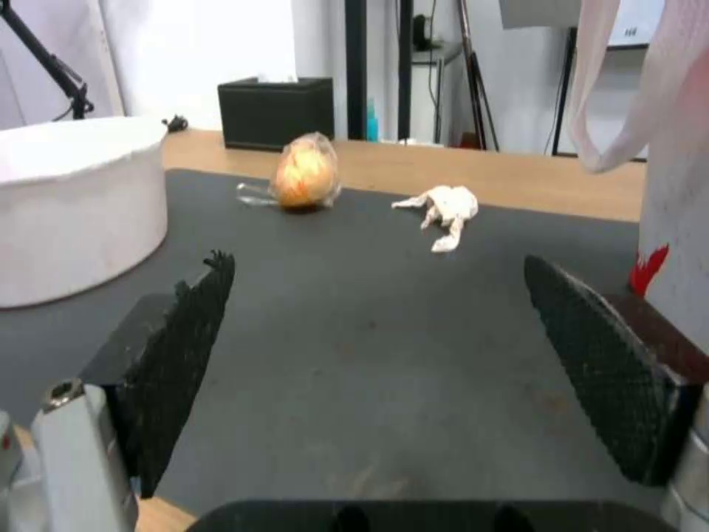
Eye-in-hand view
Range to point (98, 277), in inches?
13.5
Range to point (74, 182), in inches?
11.9
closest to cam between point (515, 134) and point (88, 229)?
point (88, 229)
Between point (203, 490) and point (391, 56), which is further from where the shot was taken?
point (391, 56)
